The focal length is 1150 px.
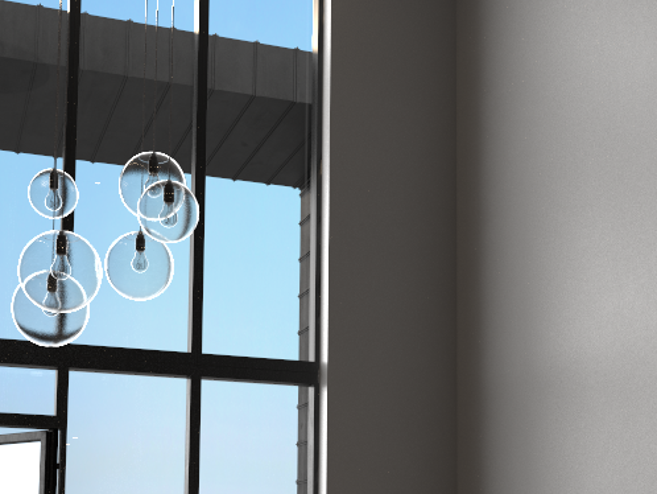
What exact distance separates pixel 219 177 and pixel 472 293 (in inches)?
74.9

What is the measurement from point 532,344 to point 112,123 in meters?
3.15

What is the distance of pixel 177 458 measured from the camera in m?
7.49

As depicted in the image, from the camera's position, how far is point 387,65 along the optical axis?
8461mm

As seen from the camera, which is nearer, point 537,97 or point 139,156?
point 139,156

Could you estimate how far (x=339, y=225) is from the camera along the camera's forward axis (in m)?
8.02

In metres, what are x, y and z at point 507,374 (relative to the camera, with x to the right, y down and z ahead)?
(1.14, 0.80, 7.32)

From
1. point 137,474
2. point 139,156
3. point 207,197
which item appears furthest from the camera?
point 207,197

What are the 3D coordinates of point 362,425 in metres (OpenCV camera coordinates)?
(0.23, 1.19, 7.69)

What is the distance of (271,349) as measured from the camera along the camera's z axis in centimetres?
791

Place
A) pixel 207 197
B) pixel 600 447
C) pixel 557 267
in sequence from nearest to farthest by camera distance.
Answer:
pixel 600 447 < pixel 557 267 < pixel 207 197

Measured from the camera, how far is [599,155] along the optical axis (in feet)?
21.7

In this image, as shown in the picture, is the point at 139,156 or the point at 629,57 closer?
the point at 139,156

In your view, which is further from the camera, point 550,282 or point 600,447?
point 550,282

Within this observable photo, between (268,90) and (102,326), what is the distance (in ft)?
6.83

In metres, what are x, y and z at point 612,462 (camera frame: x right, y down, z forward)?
(1.52, 1.14, 6.06)

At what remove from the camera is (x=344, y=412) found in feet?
25.2

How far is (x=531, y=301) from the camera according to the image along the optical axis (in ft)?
23.5

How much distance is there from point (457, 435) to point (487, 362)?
0.63 metres

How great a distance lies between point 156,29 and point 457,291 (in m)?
2.72

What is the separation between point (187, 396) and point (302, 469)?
930mm

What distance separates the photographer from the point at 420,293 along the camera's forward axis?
809 centimetres

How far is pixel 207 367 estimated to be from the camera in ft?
25.0
